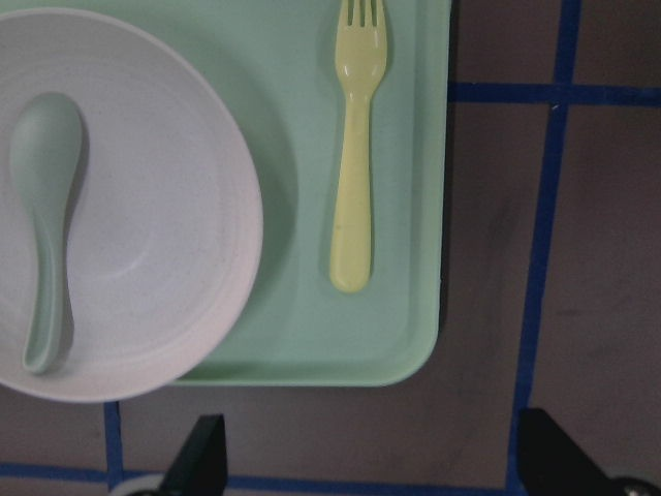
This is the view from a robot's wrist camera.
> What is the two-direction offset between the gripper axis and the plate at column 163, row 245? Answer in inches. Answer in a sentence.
The sideways and vertical offset from the gripper's axis to the plate at column 163, row 245 is 4.2 inches left and 1.9 inches up.
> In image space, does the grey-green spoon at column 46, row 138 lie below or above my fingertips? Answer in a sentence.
The grey-green spoon at column 46, row 138 appears above the fingertips in the 2D image.
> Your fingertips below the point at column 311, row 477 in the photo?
No.
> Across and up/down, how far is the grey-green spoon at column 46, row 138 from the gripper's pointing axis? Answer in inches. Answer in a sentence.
The sideways and vertical offset from the gripper's axis to the grey-green spoon at column 46, row 138 is 6.3 inches left and 4.1 inches up.
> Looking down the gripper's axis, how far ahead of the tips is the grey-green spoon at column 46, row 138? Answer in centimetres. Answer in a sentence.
Only counting the approach direction, the grey-green spoon at column 46, row 138 is forward of the fingertip plane by 9.5 centimetres.
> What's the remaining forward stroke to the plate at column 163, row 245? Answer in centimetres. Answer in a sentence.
Along the tool axis, the plate at column 163, row 245 sits beyond the tool tip by 10.9 centimetres.
